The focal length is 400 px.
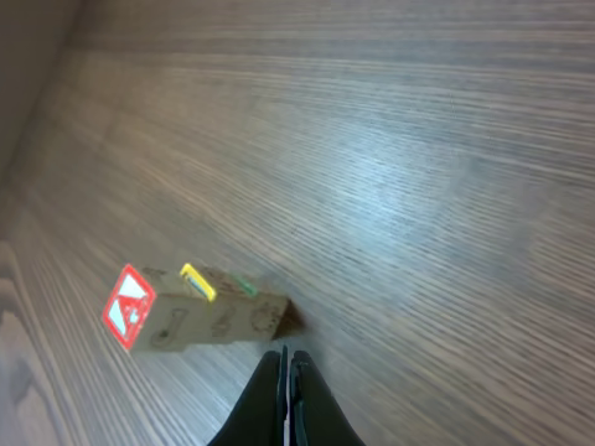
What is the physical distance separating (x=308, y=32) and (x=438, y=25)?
95 millimetres

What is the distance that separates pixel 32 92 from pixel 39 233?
260 millimetres

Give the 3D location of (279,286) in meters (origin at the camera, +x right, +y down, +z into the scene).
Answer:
(-0.011, 0.038, 0.243)

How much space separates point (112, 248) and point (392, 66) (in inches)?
11.06

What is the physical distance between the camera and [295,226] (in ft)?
0.811

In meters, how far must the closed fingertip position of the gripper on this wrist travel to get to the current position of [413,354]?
0.113

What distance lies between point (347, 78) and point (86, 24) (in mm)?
474

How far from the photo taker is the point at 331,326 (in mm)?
217

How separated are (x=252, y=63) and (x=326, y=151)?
0.115 m

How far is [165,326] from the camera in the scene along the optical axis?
0.573ft

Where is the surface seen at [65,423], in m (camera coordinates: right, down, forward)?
(-0.199, 0.172, 0.337)

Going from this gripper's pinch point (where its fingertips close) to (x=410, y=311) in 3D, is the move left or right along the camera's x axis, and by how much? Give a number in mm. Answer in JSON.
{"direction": "right", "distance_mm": 57}

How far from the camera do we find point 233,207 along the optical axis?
0.927 ft

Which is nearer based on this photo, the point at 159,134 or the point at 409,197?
the point at 409,197

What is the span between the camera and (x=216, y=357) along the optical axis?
257mm

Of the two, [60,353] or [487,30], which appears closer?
[487,30]

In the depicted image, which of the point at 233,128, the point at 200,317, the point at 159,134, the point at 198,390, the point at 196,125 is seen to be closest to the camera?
the point at 200,317

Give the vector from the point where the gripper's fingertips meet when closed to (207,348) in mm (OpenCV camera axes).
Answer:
(-57, 48, 169)

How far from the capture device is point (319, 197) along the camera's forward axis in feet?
0.796

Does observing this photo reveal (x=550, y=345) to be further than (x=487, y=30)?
No

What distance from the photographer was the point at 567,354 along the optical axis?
156 mm

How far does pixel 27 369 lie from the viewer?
0.397 meters

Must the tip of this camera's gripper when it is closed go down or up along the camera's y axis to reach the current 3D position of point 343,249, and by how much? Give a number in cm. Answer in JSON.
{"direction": "up", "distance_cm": 2.0}

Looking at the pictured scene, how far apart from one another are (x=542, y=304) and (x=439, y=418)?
6.5cm

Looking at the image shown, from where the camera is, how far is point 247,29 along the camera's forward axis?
32.6 cm

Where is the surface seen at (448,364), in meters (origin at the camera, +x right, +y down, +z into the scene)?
(0.067, 0.063, 0.179)

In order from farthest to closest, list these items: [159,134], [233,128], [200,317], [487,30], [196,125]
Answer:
[159,134]
[196,125]
[233,128]
[487,30]
[200,317]
